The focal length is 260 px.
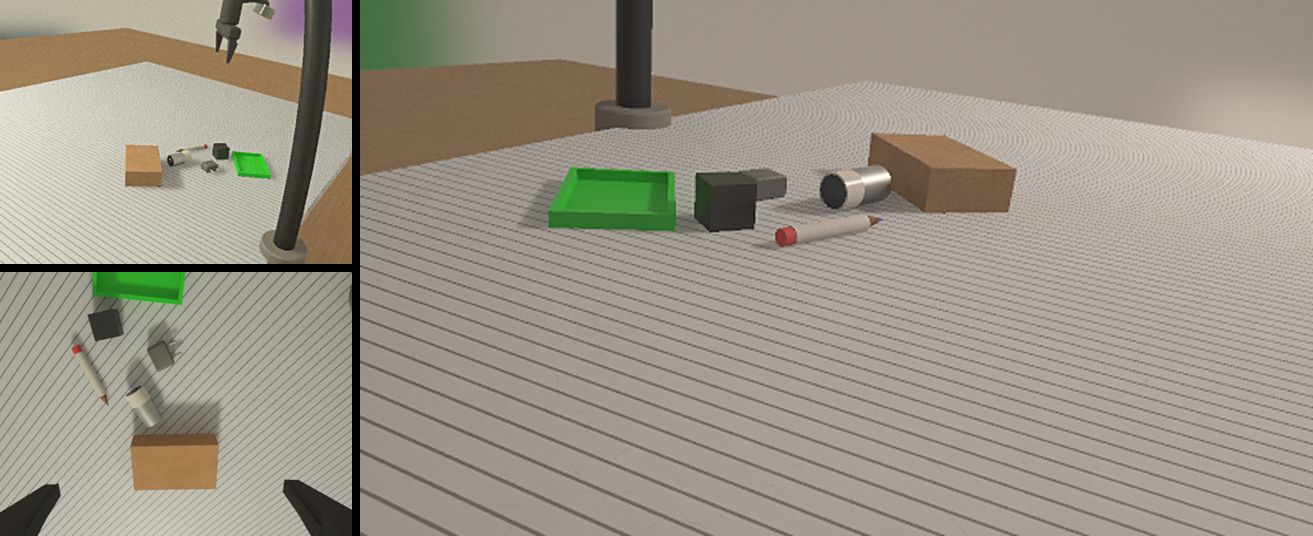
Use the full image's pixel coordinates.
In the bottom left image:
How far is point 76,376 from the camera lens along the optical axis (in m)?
0.409

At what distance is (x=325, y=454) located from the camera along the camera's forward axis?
18.60 inches

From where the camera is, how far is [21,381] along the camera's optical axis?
1.341 ft

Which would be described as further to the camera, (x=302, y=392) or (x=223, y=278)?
(x=302, y=392)

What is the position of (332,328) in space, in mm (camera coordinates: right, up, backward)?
(233, 112, -398)

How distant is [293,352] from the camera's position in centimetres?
40.8

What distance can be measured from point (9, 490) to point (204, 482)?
14.75 inches

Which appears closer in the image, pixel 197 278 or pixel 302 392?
pixel 197 278

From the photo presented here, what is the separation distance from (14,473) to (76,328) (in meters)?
0.301

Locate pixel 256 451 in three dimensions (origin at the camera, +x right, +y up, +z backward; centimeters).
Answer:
(14.5, -8.6, -46.7)

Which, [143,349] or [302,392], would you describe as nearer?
[143,349]

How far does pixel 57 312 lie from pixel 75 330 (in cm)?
3.4

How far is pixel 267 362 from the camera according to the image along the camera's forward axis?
0.412 meters

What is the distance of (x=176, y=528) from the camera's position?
1.715ft

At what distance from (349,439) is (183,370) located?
12.63 inches

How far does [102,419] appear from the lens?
436 mm

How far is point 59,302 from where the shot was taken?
371 millimetres
